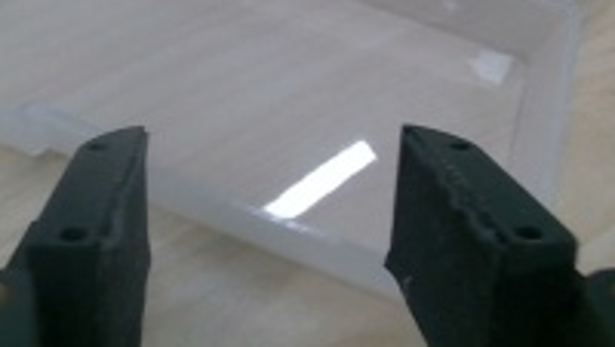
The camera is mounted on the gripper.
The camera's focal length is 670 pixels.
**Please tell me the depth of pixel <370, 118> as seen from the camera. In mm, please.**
Approximately 152 millimeters.

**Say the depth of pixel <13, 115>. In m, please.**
Approximately 0.136 meters.

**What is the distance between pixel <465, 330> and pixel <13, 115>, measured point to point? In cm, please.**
Approximately 10.2 centimeters.

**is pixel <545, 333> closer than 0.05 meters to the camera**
No.

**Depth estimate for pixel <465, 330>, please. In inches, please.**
Approximately 3.3 inches.

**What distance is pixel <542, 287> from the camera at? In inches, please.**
Approximately 3.0 inches.

